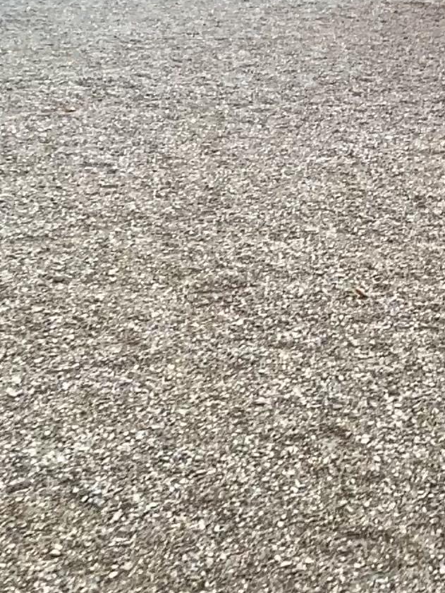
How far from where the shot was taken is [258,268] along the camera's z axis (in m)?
4.45

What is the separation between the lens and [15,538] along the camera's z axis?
9.40 feet

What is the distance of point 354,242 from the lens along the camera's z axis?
4.64 m

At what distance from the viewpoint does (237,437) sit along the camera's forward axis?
10.6 feet

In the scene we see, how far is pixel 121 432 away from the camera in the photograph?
3.32m

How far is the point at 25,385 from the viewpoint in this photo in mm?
3654

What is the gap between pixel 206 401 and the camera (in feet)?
11.4

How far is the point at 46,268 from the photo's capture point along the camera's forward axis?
4.60 m

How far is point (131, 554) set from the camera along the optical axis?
277cm
